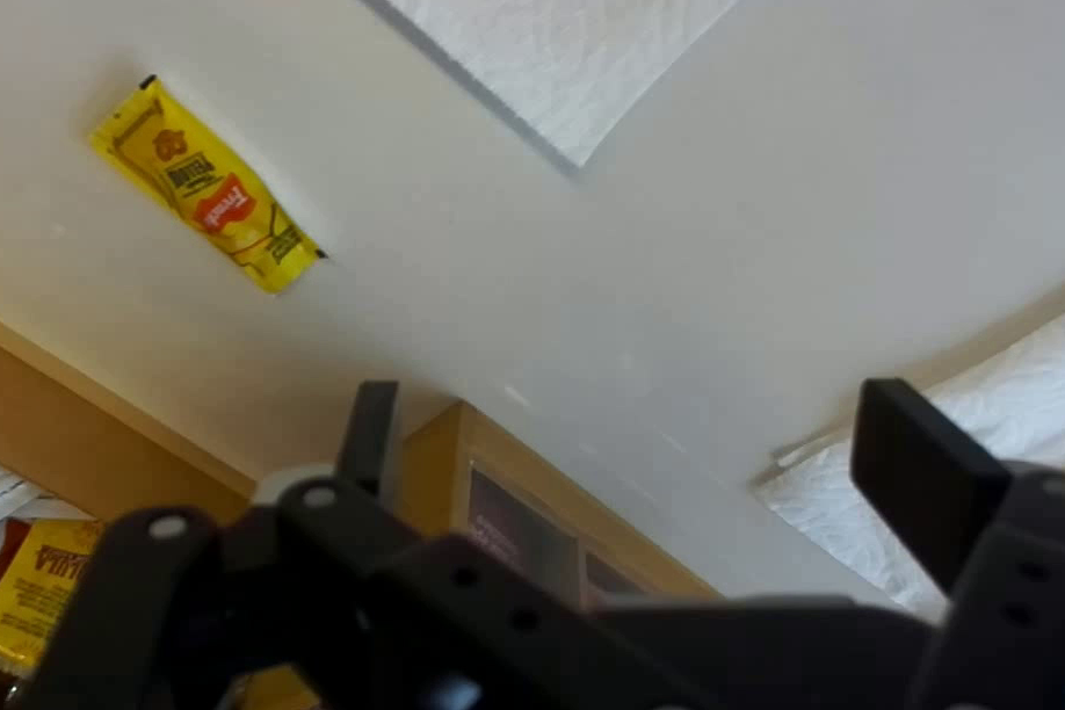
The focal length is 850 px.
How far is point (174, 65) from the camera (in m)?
0.26
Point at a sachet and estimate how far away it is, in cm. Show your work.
Location: (208, 185)
Edge pixels: (120, 106), (296, 279)
Span in the image = sqrt((296 - 120)**2 + (279 - 106)**2) = 247 px
True span ~ 7.8 cm
Distance = focal length * true span / span in the image = 850 * 7.8 / 247 = 26.8 cm
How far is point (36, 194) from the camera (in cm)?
28.6
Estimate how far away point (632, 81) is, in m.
0.25
